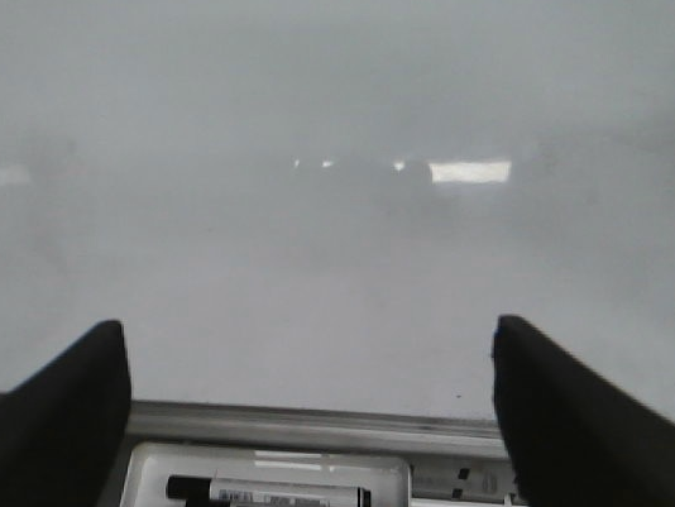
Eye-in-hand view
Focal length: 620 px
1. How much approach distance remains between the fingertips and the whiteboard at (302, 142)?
18.9 cm
